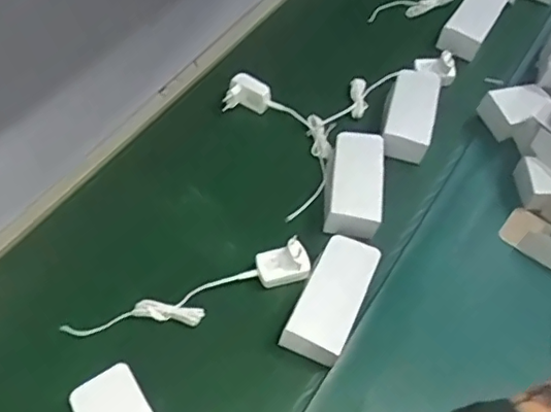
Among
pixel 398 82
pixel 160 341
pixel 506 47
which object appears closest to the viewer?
pixel 160 341

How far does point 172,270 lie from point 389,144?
0.339 m

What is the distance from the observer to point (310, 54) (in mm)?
924

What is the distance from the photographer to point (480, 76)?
0.959m

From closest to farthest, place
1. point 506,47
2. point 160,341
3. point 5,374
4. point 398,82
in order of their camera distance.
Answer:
1. point 160,341
2. point 5,374
3. point 398,82
4. point 506,47

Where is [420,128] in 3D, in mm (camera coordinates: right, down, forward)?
(201, -108, 818)

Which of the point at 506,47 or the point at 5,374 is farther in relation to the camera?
the point at 506,47

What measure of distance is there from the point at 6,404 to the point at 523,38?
37.87 inches

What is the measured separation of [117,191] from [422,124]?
0.427 m

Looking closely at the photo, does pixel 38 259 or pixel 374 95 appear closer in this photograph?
pixel 38 259

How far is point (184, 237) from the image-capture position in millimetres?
768

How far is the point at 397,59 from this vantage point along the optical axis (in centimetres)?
95.1

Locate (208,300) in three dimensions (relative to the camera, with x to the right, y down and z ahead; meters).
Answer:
(-0.076, 0.108, 0.676)

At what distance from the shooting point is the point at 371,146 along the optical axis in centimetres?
79.5

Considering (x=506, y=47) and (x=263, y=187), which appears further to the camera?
(x=506, y=47)

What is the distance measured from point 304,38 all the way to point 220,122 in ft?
0.656

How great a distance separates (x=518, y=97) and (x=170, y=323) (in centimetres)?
56.0

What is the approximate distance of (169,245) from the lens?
770 millimetres

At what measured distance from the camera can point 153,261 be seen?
2.543ft

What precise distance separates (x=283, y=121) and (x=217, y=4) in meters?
0.309

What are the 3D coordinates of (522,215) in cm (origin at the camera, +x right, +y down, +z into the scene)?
(32.7, 1.3, 78.3)

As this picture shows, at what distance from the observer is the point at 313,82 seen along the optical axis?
91.5cm

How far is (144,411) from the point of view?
575mm
